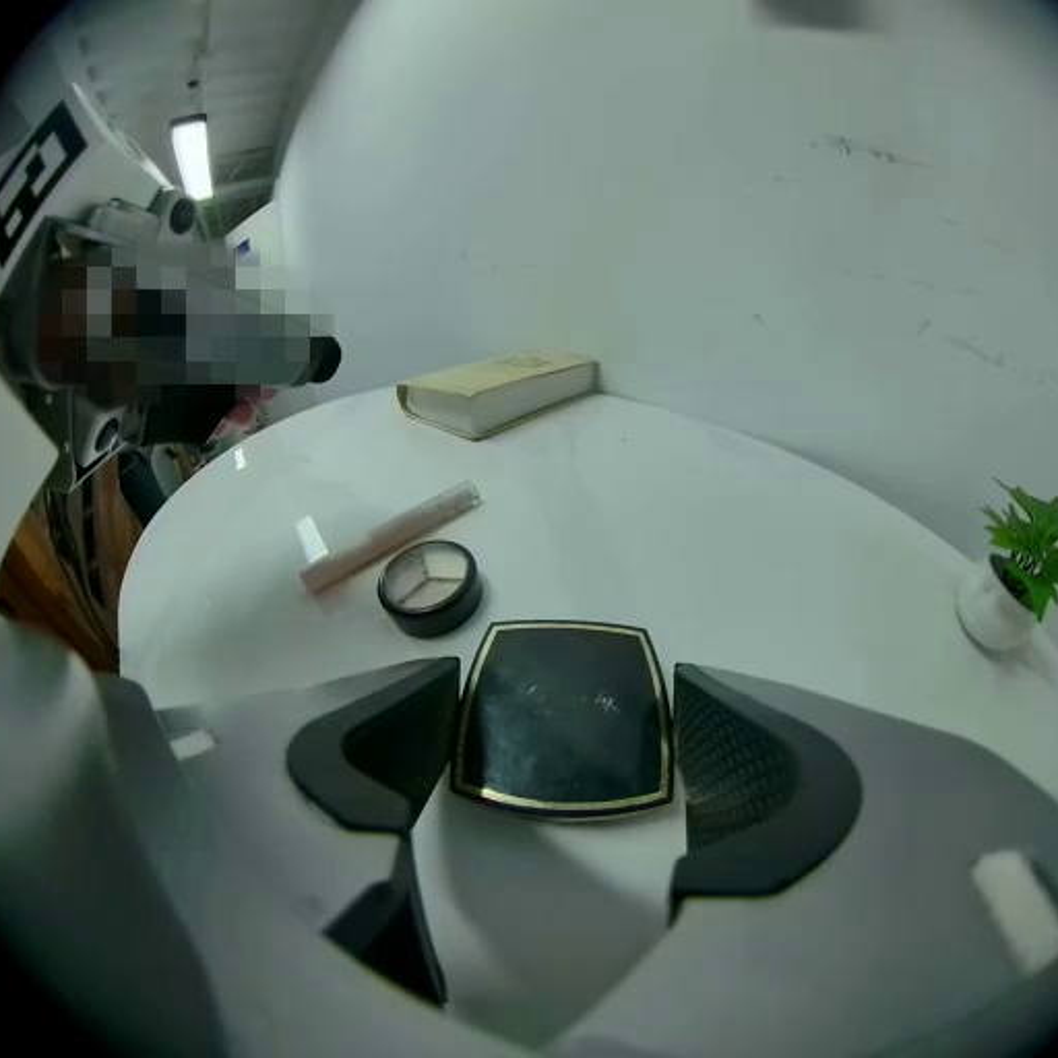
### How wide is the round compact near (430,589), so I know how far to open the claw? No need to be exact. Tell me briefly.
Around 5 centimetres across.

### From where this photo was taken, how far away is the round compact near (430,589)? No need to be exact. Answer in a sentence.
It's 14 centimetres away.

